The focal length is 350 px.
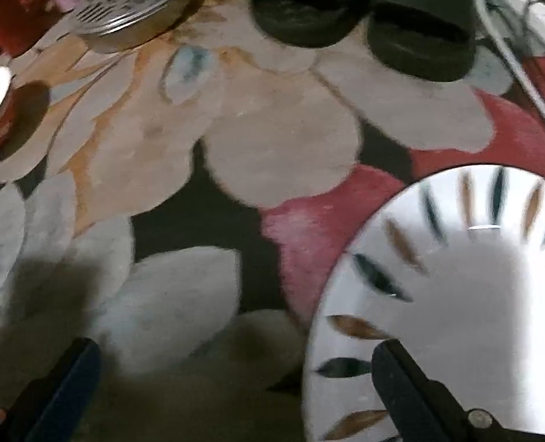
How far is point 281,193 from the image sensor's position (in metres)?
0.220

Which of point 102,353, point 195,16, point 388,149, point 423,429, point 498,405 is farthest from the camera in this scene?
point 195,16

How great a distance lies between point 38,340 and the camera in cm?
19.9

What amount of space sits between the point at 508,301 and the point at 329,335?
0.359 ft

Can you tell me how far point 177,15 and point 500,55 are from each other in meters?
0.308

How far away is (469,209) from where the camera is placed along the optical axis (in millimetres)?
163

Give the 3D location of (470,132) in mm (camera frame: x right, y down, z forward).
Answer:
(146, -67, 224)

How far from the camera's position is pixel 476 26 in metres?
0.234

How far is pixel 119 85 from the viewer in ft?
0.915

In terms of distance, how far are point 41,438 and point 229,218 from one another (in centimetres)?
17.0

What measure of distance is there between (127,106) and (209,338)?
0.654ft

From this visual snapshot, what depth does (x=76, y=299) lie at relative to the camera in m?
0.207

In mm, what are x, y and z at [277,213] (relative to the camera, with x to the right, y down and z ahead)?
(3, -5, 215)

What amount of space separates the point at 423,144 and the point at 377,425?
0.177 meters

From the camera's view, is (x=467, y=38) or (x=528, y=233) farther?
(x=467, y=38)

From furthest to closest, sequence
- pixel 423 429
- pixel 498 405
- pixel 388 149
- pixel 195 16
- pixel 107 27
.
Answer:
pixel 195 16
pixel 107 27
pixel 388 149
pixel 498 405
pixel 423 429

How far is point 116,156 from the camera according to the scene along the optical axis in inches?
9.73

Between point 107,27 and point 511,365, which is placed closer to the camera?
point 511,365

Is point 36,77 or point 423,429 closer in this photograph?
point 423,429

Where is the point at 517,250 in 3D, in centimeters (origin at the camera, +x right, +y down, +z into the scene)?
(13.6, 1.3, 16.1)

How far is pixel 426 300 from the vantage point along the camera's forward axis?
0.158m

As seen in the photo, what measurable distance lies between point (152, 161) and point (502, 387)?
27.0 cm

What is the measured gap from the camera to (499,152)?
216 mm
